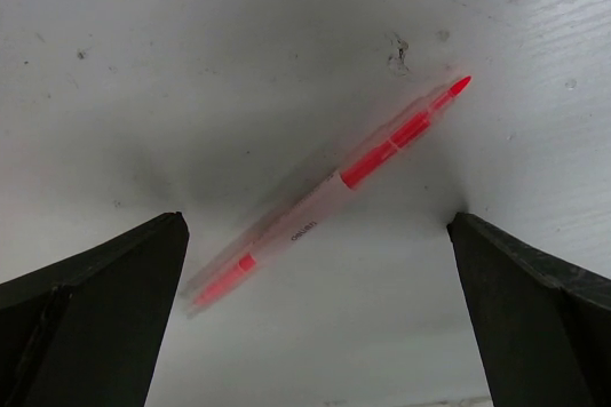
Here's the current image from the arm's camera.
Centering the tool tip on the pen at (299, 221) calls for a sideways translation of 0.7 centimeters left.
